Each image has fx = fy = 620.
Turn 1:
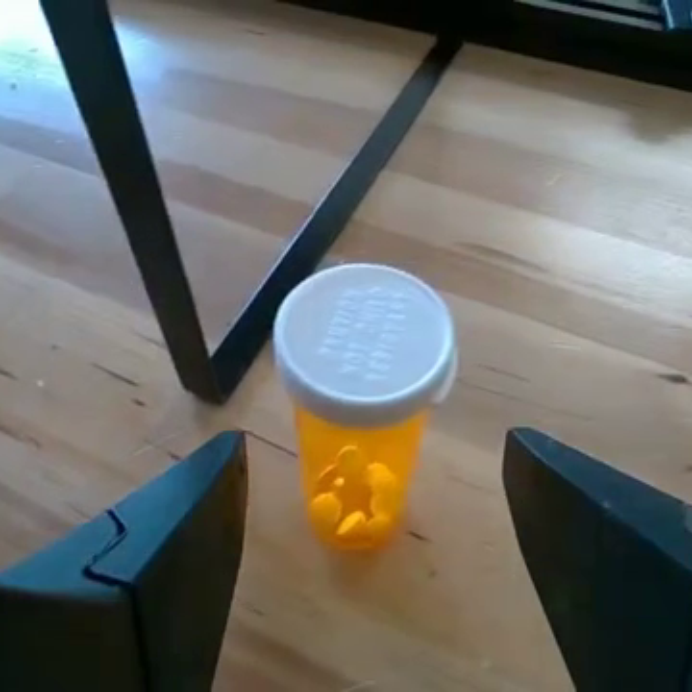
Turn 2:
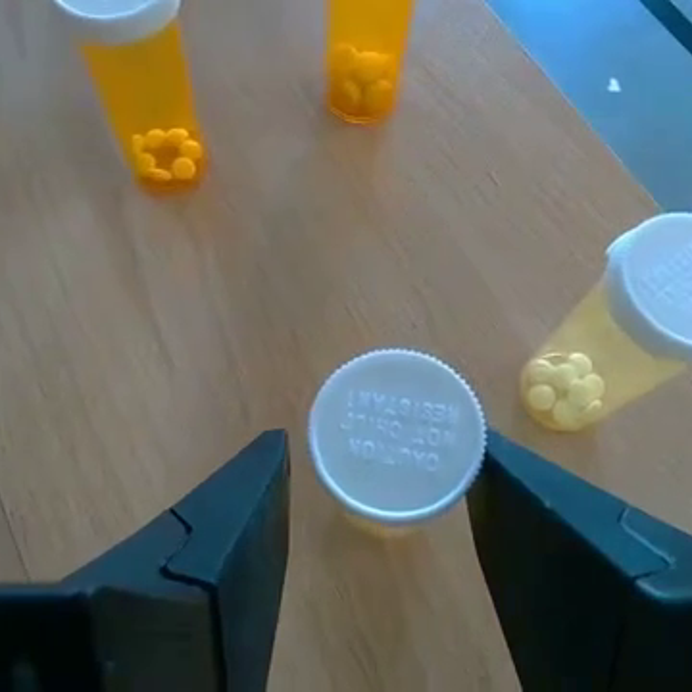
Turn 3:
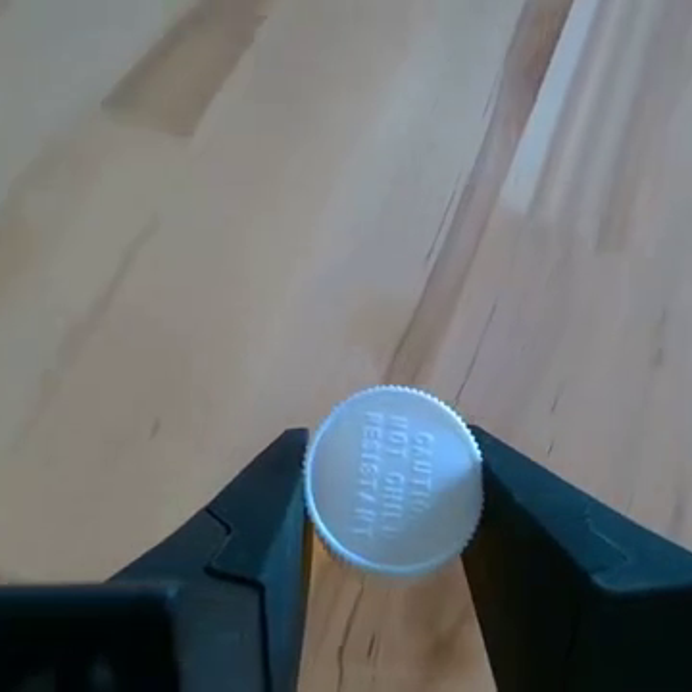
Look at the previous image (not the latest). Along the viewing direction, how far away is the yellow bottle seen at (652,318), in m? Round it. roughly 0.10 meters
